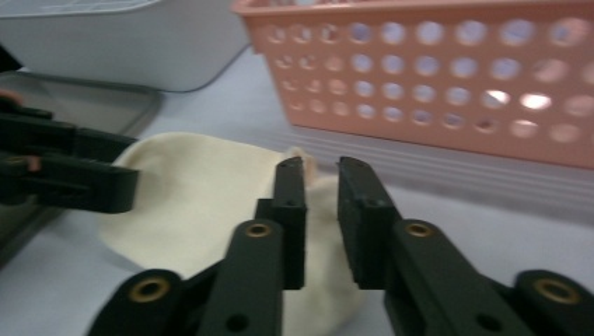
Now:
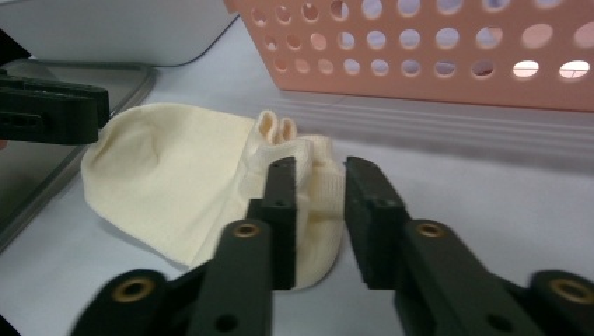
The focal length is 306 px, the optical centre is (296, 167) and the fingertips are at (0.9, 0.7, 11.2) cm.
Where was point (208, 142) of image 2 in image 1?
[223, 173]
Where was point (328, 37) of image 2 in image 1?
[346, 83]
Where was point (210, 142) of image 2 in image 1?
[226, 173]
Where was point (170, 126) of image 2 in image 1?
[181, 156]
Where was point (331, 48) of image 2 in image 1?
[347, 93]
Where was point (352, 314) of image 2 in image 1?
out of view
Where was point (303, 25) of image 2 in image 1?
[323, 71]
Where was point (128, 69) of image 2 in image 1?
[133, 91]
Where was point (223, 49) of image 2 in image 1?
[232, 80]
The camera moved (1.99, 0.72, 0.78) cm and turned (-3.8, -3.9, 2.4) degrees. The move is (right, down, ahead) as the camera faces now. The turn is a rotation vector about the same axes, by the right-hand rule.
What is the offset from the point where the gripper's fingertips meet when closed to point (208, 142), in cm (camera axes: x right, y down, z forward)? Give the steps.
Match in image 1: (223, 173)
Lens distortion: small
Without the rotation = (223, 173) rotated by (3.8, 3.9, -2.4) degrees = (245, 155)
Parallax in x = 245 - 208 = 37 px
Pixels from centre = 245 - 296 = -51 px
Depth = (focal length * move right - pixels from centre * move ahead) / parallax = (306 * 1.99 - (-51) * 0.78) / 37 = (608.94 - (-39.78)) / 37 = 648.72 / 37 = 17.5 cm
Right of the camera = (x - centre x) * depth / focal length = (208 - 296) * 17.5 / 306 = -5.0 cm
Down from the camera = (y - centre y) * depth / focal length = (142 - 167) * 17.5 / 306 = -1.4 cm
From the fingertips = (right, down, depth) - fingertips = (-5.0, -1.4, 17.5) - (0.9, 0.7, 11.2) = (-5.9, -2.1, 6.3) cm
Between the fingers? no
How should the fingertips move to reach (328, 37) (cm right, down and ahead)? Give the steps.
Match in image 1: (346, 83)
Lens distortion: small
Without the rotation = (346, 83) rotated by (3.8, 3.9, -2.4) degrees = (365, 57)
Parallax in x = 365 - 328 = 37 px
Pixels from centre = 365 - 296 = 69 px
Depth = (focal length * move right - pixels from centre * move ahead) / parallax = (306 * 1.99 - 69 * 0.78) / 37 = (608.94 - 53.82) / 37 = 555.12 / 37 = 15.0 cm
Right of the camera = (x - centre x) * depth / focal length = (328 - 296) * 15.0 / 306 = 1.6 cm
Down from the camera = (y - centre y) * depth / focal length = (37 - 167) * 15.0 / 306 = -6.4 cm
From the fingertips = (right, down, depth) - fingertips = (1.6, -6.4, 15.0) - (0.9, 0.7, 11.2) = (0.7, -7.1, 3.8) cm
Between the fingers? no
